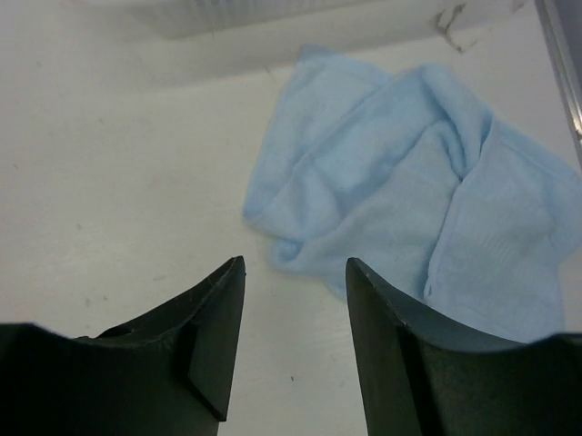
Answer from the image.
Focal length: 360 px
Please tell me the depth of the crumpled light-blue cloth towel at (409,209) as seen from the camera.
[a] 9.5 centimetres
[b] 15.9 centimetres
[c] 26.6 centimetres
c
Could you check if the surface at (135,313) is closer to the camera than 60 centimetres?
[a] No
[b] Yes
b
how far between the surface at (85,148) and the crumpled light-blue cloth towel at (409,209)
[a] 14.6 centimetres
[b] 27.6 centimetres
b
Would you say the surface at (223,14) sits under 14 centimetres away from the camera?
[a] No
[b] Yes
a
